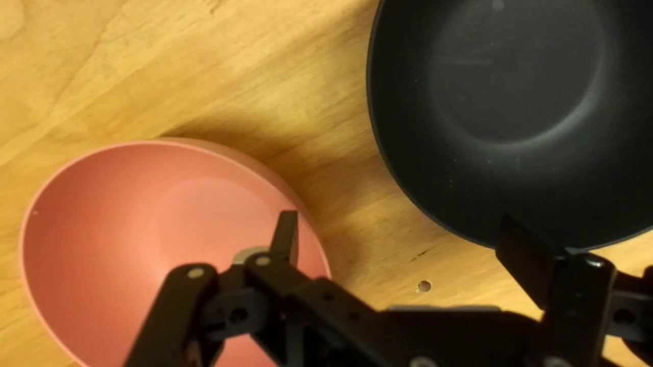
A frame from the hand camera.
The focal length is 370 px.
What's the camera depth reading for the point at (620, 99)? approximately 20.9cm
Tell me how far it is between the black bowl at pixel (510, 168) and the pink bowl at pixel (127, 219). approximately 25.2cm
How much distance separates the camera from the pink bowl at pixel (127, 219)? approximately 25.5cm
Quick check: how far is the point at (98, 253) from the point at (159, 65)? approximately 13.3cm
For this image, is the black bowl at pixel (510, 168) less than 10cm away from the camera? no
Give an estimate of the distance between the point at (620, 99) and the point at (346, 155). approximately 15.7cm
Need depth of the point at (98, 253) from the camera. approximately 25.2cm
